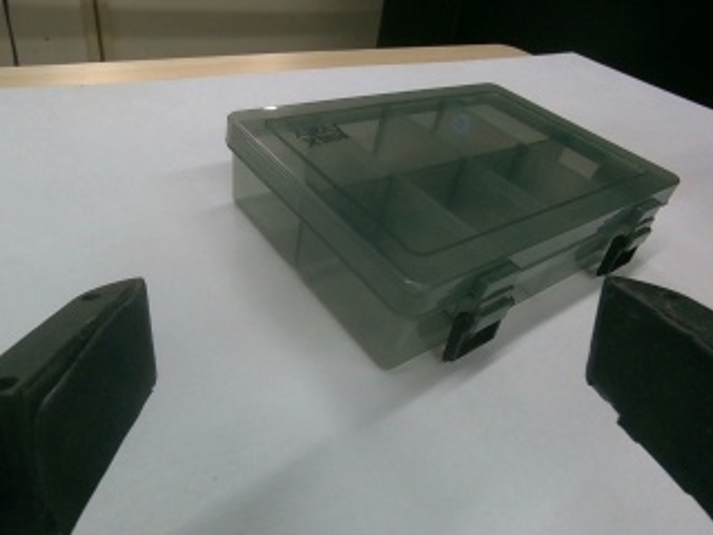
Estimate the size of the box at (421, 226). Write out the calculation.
Actual size ~ 20.3 cm
Endpoints: (272, 243), (667, 200)
Size in pixels = sqrt((667 - 272)**2 + (243 - 200)**2) = 397 px
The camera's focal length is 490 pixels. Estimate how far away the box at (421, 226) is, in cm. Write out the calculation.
Distance = focal length * actual size / size in pixels = 490 * 20.3 / 397 = 25.1 cm
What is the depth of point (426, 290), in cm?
15.7
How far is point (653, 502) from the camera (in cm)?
16.1
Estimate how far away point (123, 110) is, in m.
0.311
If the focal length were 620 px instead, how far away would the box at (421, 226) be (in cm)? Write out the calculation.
Distance = focal length * actual size / size in pixels = 620 * 20.3 / 397 = 31.7 cm
